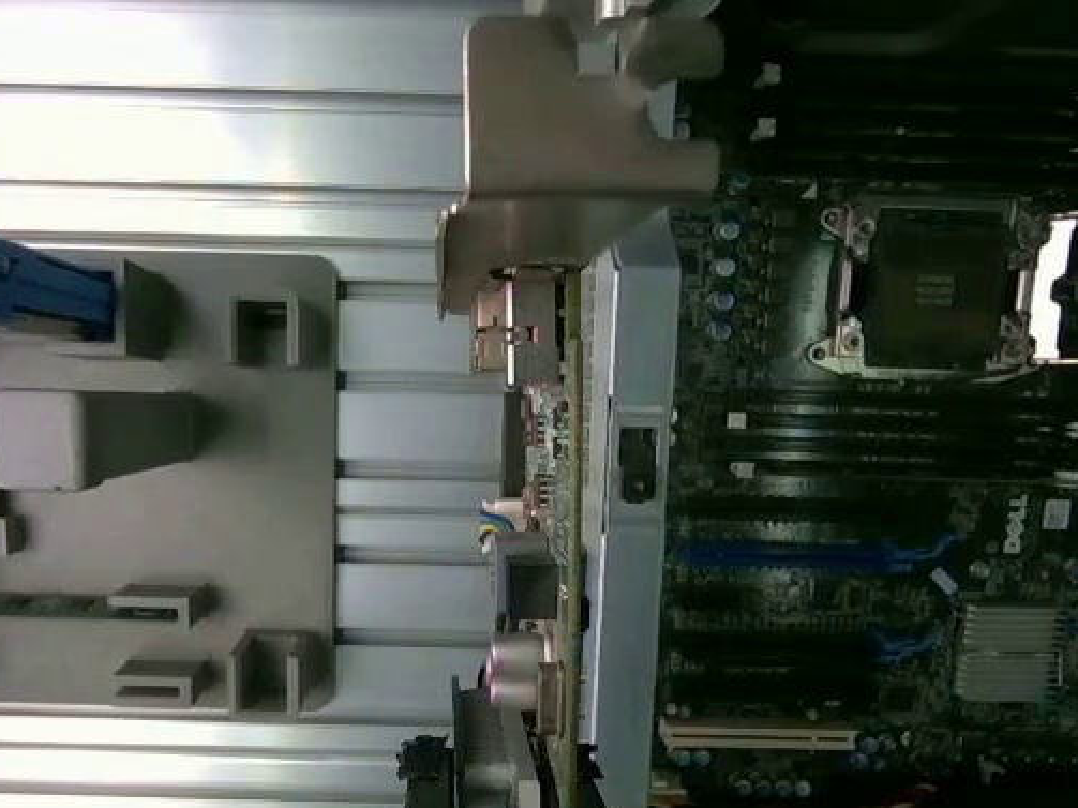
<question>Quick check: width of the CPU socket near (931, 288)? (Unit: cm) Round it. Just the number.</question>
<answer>8</answer>
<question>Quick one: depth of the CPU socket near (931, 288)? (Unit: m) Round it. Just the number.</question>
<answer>0.36</answer>
